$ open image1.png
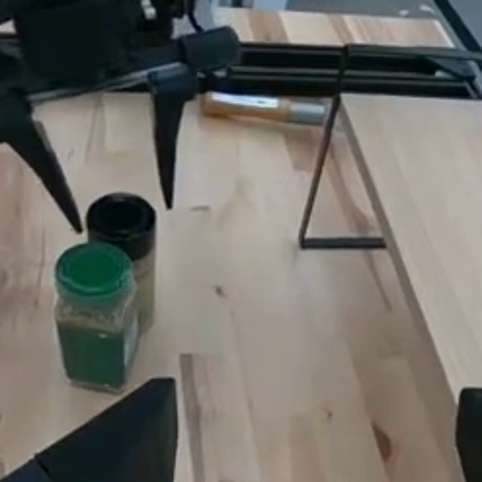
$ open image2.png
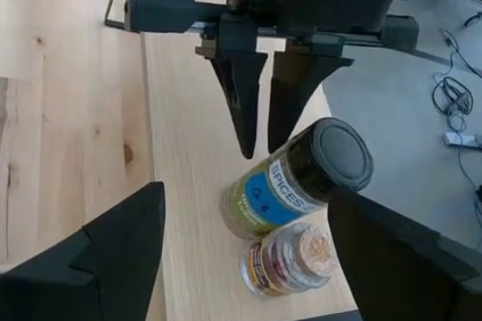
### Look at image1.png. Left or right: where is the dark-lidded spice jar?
left

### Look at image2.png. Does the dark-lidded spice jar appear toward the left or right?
right

